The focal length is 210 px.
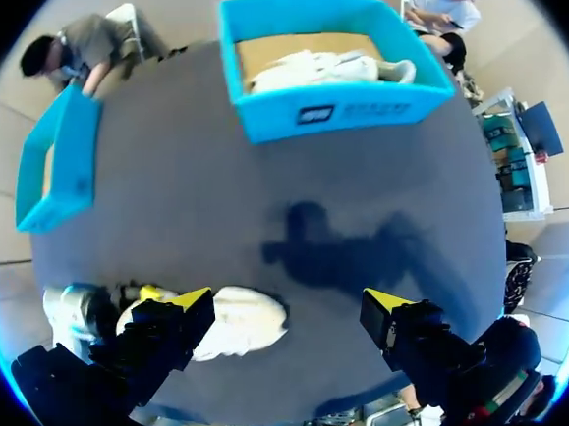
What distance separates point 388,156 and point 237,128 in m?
0.292

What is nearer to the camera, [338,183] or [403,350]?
[403,350]

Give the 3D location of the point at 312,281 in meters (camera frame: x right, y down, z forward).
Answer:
(0.048, 0.116, 0.337)

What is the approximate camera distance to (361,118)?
0.319 m

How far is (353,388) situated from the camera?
32.0cm

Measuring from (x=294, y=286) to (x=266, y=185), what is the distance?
0.583 feet

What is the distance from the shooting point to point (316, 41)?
0.366 m

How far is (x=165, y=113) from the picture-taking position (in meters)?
0.350

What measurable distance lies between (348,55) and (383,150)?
0.193 metres

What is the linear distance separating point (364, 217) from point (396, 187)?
92mm

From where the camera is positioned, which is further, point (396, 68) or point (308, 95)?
point (396, 68)

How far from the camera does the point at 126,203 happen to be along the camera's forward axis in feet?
1.100

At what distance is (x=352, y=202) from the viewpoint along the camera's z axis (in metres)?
0.348

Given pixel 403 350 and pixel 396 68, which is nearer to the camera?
pixel 403 350

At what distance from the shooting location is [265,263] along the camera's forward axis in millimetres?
337

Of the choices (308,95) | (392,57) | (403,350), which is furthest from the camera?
(392,57)

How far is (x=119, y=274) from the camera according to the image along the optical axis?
12.78 inches

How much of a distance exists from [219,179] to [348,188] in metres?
0.225

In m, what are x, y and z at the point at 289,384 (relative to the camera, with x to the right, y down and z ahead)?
(0.008, 0.354, 0.319)

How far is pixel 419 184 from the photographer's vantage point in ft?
1.166

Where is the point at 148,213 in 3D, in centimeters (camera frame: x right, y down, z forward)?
(-26.0, 0.0, 33.6)

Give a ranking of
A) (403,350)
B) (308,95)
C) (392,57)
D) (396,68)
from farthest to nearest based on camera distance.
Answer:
(392,57)
(396,68)
(308,95)
(403,350)

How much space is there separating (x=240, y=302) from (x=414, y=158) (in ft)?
1.391
